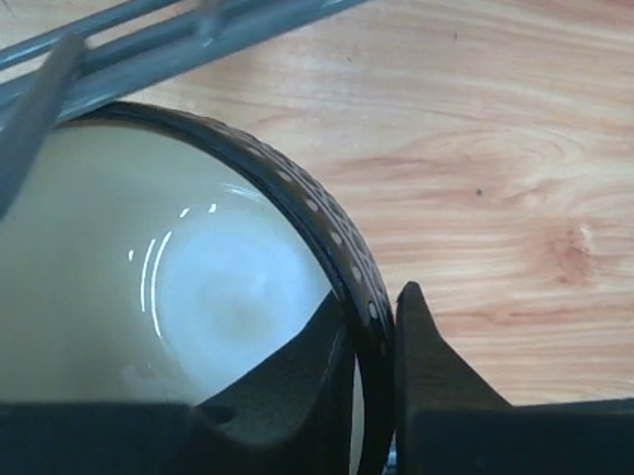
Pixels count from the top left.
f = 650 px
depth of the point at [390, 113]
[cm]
around 29.6 centimetres

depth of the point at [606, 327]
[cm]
around 38.7 centimetres

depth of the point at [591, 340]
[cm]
around 39.0 centimetres

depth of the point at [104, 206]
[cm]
around 15.9 centimetres

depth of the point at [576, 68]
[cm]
around 29.6 centimetres

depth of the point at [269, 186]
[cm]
around 11.3 centimetres

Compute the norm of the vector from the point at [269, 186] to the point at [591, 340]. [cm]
around 33.9 centimetres

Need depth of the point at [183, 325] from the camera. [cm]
around 17.4 centimetres

